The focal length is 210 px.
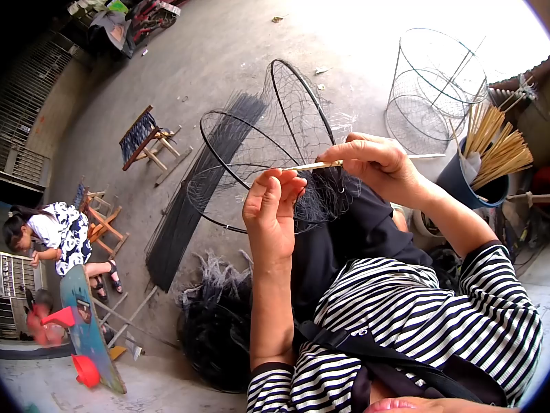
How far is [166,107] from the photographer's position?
1.289 m

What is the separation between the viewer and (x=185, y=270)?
0.954 meters

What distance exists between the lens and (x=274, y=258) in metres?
0.274

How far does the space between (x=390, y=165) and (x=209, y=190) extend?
88.3cm

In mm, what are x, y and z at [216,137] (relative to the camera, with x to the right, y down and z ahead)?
(-307, -364, 1043)

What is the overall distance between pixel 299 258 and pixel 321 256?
0.051m

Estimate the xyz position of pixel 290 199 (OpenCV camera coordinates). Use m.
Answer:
(0.023, -0.011, 0.310)

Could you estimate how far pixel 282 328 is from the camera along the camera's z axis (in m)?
0.308

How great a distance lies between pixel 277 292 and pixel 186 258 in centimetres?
80.2

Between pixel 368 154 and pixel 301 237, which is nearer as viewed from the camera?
pixel 368 154

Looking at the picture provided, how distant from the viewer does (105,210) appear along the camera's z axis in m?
1.231

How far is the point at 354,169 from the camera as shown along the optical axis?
0.712 feet

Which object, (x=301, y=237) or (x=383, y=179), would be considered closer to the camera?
(x=383, y=179)

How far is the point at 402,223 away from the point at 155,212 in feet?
3.971

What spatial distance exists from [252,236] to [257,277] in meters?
0.064

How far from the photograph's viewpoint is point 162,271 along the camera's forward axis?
3.159 feet

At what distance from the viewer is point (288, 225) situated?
30.5 cm

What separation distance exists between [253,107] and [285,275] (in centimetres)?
99.2

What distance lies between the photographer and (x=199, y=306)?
71.8cm

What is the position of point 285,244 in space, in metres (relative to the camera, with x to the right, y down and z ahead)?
(0.014, 0.052, 0.286)

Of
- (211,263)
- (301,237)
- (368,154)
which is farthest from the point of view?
(211,263)

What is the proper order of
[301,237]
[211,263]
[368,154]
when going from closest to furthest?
[368,154], [301,237], [211,263]
